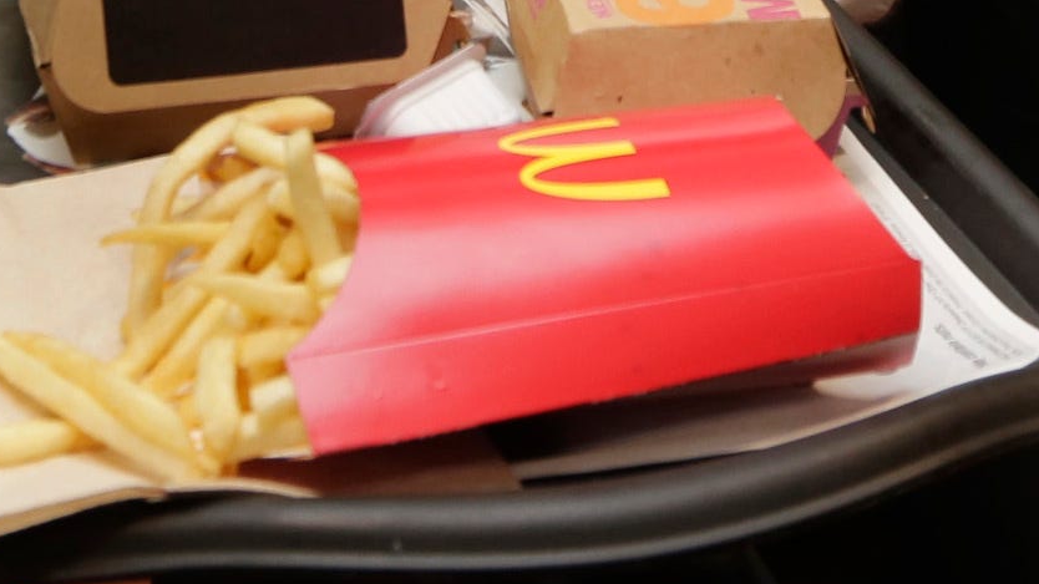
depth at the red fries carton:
26.7 in
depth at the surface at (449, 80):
30.8 in
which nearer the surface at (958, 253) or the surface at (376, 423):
the surface at (376, 423)
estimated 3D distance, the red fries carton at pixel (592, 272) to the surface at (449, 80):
4.6 in
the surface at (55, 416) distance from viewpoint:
26.3 in
